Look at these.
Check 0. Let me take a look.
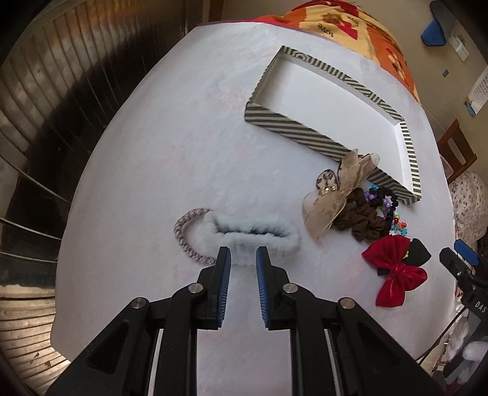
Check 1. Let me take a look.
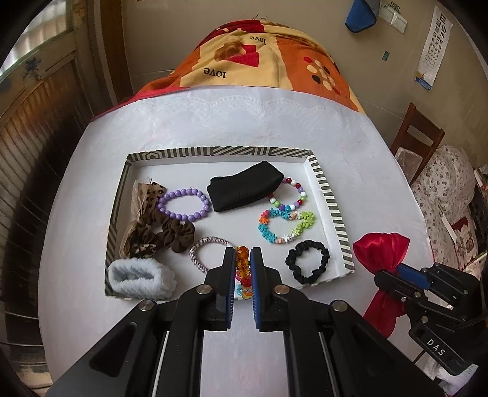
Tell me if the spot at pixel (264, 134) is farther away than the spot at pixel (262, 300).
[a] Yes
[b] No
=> a
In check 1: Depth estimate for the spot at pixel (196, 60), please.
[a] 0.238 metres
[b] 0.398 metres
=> b
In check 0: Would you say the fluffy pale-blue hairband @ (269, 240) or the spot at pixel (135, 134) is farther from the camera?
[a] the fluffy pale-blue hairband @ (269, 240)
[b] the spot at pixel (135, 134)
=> b
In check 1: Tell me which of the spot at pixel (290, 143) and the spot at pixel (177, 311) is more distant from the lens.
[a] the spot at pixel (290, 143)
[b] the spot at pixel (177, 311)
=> a
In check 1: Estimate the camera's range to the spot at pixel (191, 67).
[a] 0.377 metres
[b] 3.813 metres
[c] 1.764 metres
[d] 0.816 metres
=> a
